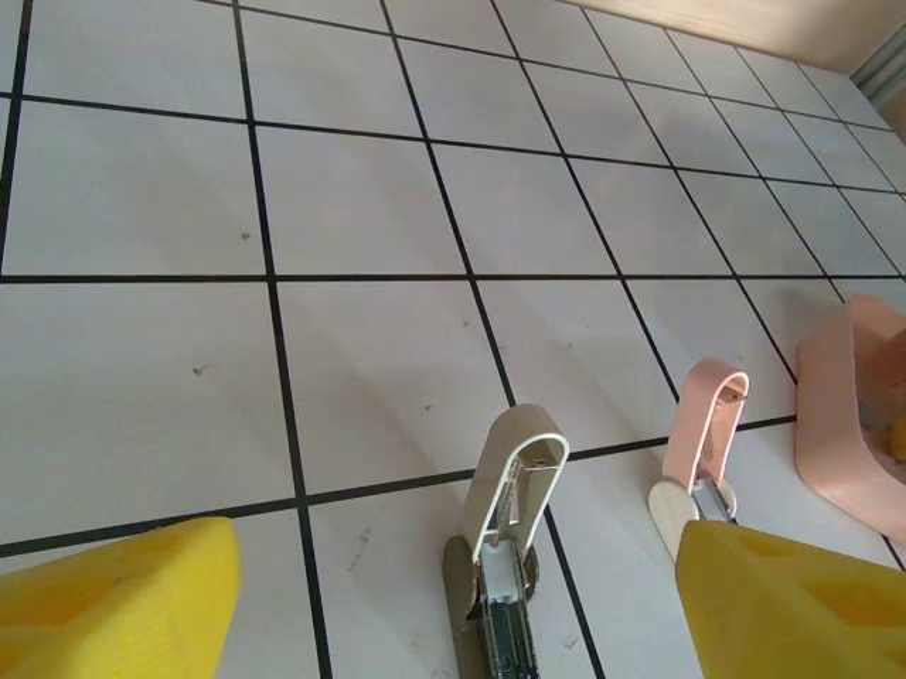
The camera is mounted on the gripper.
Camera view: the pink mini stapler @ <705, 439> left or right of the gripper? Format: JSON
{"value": "right"}
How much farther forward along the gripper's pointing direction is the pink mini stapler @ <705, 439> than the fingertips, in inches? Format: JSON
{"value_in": 5.0}
